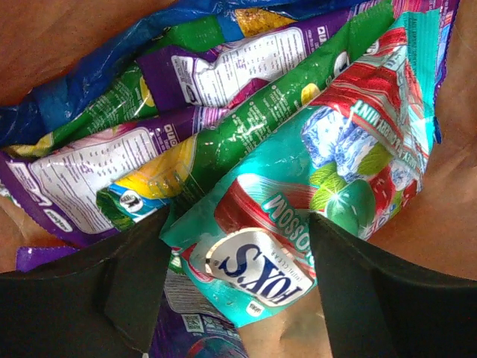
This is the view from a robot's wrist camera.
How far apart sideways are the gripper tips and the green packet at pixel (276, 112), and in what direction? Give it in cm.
1.6 centimeters right.
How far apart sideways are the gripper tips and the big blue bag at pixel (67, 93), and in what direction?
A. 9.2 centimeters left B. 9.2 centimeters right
A
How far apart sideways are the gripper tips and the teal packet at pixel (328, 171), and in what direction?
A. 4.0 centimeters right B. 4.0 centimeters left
A
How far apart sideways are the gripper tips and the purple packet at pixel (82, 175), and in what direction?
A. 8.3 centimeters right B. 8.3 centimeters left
B
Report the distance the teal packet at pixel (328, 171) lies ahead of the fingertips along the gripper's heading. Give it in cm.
1.0 centimeters.
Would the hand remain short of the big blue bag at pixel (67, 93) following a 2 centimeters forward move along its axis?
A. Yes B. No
A
